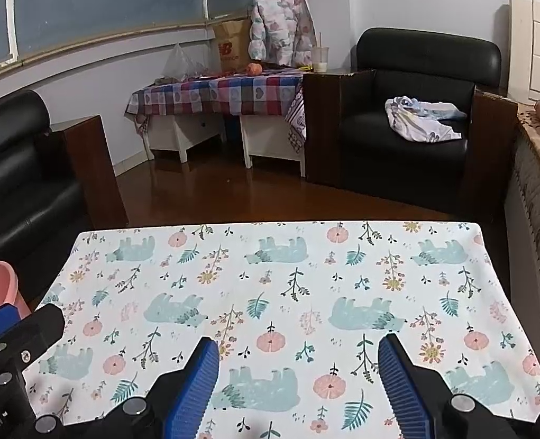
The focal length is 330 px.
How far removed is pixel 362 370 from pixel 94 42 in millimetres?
2237

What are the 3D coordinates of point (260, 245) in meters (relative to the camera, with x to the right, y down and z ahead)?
(-0.011, 0.028, 0.360)

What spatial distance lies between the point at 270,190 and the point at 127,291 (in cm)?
132.4

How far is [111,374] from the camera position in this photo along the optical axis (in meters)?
0.233

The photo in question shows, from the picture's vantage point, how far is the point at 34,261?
1.032 meters

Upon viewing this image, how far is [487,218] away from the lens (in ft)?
3.739

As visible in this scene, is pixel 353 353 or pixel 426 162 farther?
pixel 426 162

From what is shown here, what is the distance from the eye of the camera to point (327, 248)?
344mm

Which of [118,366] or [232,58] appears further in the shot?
[232,58]

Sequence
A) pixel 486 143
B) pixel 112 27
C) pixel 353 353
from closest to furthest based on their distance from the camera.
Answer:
1. pixel 353 353
2. pixel 486 143
3. pixel 112 27

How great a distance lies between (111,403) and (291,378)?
0.149 metres

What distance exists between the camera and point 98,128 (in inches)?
46.34

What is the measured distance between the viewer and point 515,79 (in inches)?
48.46

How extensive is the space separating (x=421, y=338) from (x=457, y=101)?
1545 millimetres

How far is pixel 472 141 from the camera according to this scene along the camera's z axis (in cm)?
104.9

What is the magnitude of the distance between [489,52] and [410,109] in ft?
2.236

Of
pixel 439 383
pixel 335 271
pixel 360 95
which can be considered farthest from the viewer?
pixel 360 95

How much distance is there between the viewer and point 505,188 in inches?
42.02

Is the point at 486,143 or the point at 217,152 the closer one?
the point at 486,143

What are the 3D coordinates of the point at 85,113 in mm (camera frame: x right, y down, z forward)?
(-1192, -709, 1787)

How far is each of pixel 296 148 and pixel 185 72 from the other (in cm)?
100.2

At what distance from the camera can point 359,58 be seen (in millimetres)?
1678

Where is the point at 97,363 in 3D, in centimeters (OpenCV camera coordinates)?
(-15.9, 12.3, 24.3)
